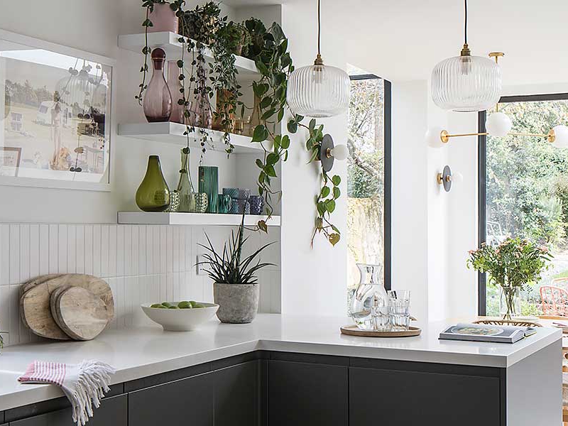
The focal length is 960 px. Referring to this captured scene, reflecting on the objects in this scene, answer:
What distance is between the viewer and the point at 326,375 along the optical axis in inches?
107

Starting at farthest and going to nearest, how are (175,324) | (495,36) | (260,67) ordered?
(495,36) > (260,67) > (175,324)

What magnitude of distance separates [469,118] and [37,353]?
4555mm

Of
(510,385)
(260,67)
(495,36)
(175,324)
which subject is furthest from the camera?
(495,36)

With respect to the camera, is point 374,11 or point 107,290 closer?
point 107,290

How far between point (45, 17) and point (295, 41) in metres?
1.41

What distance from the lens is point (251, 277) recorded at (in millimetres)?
3756

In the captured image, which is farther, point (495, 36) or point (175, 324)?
point (495, 36)

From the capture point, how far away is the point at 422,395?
2610 mm

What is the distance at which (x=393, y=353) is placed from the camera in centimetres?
263

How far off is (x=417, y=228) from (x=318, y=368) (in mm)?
3491

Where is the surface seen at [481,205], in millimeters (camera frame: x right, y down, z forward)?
(1346, -51, 6678)

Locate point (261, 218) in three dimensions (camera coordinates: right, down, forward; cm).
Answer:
(-9, 2, 378)

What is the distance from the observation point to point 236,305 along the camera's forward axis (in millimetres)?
3315

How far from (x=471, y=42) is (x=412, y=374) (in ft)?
8.30

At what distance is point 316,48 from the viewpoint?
13.7 ft

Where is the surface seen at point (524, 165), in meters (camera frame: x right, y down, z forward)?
(1.60, -0.32, 6.55)

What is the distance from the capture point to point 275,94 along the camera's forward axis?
12.1ft

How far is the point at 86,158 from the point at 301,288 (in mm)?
1343

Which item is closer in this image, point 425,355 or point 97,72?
point 425,355

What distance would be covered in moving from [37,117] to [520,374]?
157 centimetres

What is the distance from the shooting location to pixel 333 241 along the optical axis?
4259 millimetres

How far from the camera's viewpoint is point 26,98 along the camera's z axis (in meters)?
2.75
